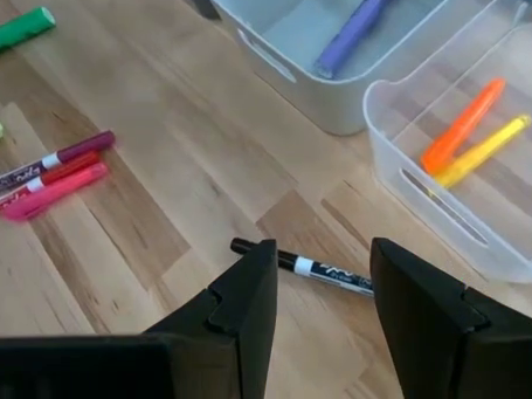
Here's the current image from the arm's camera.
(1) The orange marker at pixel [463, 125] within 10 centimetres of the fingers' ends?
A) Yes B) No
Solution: B
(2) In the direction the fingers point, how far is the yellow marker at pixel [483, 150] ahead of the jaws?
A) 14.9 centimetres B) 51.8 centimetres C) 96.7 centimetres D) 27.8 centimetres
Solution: A
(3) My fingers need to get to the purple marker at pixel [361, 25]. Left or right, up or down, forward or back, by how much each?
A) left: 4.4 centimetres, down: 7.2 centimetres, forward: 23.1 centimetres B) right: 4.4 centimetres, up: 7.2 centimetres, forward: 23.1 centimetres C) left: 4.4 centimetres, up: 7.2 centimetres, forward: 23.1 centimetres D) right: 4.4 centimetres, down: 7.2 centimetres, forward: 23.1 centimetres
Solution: B
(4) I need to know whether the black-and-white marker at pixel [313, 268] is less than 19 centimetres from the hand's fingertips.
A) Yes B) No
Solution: A
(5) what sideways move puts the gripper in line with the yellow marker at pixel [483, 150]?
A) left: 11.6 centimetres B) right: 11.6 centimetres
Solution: B
